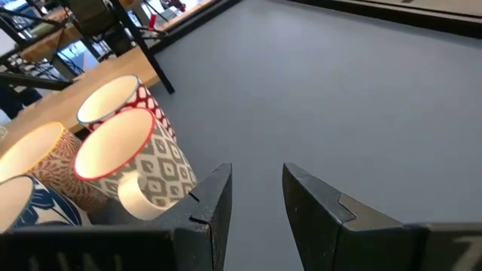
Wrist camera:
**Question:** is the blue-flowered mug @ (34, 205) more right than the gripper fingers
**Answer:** No

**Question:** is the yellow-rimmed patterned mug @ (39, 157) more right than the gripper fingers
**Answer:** No

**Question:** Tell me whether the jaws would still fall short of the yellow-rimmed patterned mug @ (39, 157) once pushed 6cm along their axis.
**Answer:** Yes

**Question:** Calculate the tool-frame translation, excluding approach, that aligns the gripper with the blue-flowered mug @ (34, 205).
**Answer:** Left: 0.198m / down: 0.079m

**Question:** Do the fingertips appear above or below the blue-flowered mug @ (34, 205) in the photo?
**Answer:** Above

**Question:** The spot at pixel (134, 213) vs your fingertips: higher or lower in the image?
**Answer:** Lower

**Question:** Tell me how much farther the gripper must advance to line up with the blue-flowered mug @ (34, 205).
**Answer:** 0.087m

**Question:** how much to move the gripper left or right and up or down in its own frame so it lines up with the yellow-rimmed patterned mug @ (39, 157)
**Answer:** Left: 0.242m / down: 0.064m

